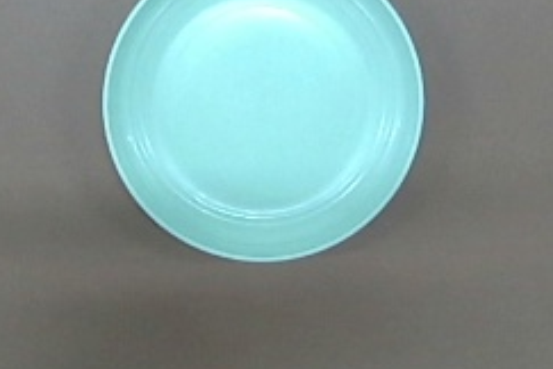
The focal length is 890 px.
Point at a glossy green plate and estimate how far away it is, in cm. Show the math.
Pixel: (265, 89)
Endpoints: (103, 102), (422, 102)
Apparent size = 422 − 103 = 319 px
Actual size ≈ 19.6 cm
Depth = focal length × actual size / apparent size = 890 × 19.6 / 319 = 54.7 cm
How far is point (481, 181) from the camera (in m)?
0.58
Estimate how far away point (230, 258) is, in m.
0.57
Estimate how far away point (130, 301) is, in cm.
57.5
